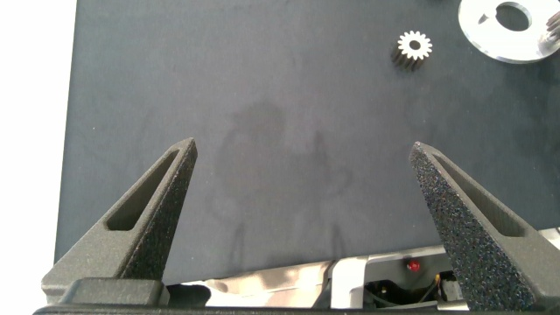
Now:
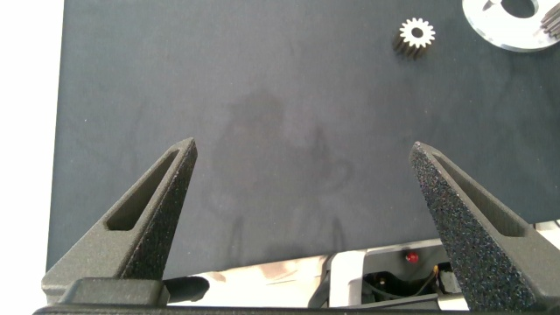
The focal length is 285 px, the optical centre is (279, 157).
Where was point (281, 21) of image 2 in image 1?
[283, 34]
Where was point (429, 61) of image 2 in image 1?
[426, 73]
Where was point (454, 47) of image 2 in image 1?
[451, 59]
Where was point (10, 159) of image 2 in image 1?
[21, 166]
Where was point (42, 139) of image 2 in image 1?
[51, 146]
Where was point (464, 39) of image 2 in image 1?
[460, 51]
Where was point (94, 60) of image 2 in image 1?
[103, 71]
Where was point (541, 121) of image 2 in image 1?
[537, 130]
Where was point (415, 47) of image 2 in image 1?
[412, 59]
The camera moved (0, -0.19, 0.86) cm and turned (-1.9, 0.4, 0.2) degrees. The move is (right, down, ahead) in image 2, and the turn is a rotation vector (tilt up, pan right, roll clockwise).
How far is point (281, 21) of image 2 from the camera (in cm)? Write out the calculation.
In image 1: (283, 34)
Lens distortion: small
Corrected for the turn = (283, 34) rotated by (1.9, -0.4, -0.2) degrees = (281, 23)
Disparity in y = 23 − 21 = 2 px, too small to triangulate
Depth by eye ≈ 37.5 cm
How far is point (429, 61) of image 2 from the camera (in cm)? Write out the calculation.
In image 1: (426, 73)
Lens distortion: small
Corrected for the turn = (426, 73) rotated by (1.9, -0.4, -0.2) degrees = (425, 62)
Disparity in x = 425 − 429 = -4 px, too small to triangulate
Depth by eye ≈ 36.0 cm
